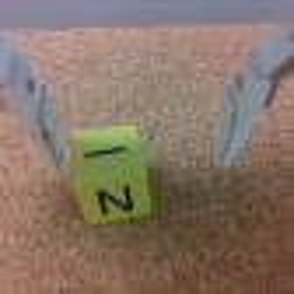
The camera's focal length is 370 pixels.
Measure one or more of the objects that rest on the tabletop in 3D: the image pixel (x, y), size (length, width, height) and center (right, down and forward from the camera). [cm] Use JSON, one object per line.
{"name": "yellow cube", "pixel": [110, 169], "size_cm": [3.5, 3.3, 3.7], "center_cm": [-1.8, 1.6, 19.0]}

